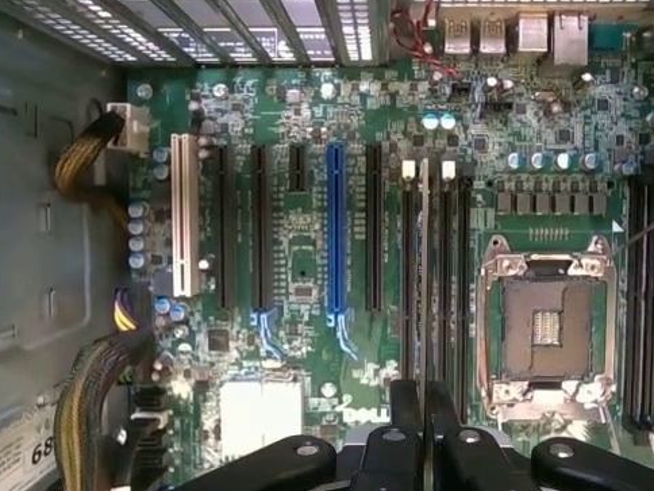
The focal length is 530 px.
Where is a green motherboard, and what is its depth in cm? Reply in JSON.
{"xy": [296, 323], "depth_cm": 29.6}
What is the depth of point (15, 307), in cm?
21.4
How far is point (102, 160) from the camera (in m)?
0.279
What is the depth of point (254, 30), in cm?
23.5
